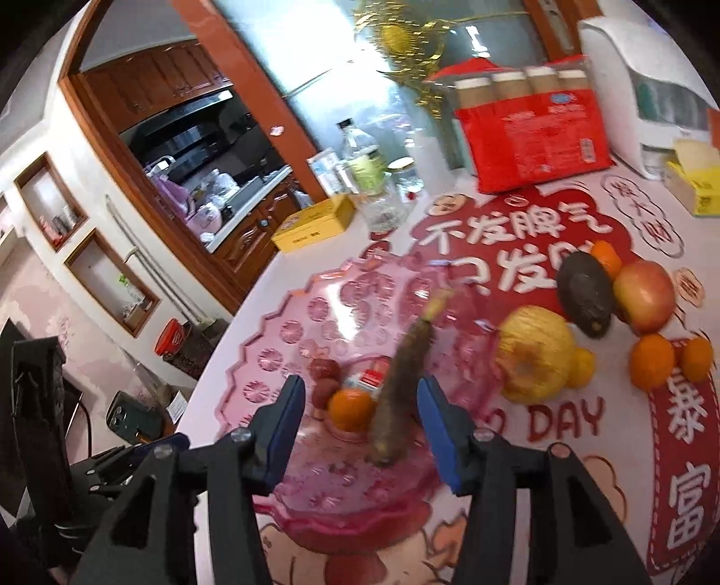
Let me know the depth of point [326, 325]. It's roughly 32.8 cm from the lens.
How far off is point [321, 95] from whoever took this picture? Its depth is about 49.4 cm.
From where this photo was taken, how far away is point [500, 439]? About 7.2 cm.
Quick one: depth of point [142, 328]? It's about 116.8 cm away.
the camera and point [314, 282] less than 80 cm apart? yes
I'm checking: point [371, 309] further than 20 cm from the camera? yes
